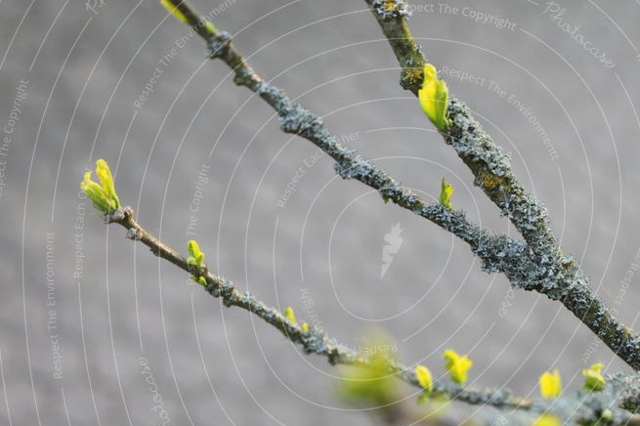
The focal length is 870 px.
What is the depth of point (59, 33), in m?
0.319
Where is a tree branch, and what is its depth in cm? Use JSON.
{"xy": [297, 330], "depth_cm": 23.4}
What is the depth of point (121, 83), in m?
0.344
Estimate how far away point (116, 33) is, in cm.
33.1
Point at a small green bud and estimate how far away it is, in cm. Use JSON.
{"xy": [434, 99], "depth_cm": 20.3}
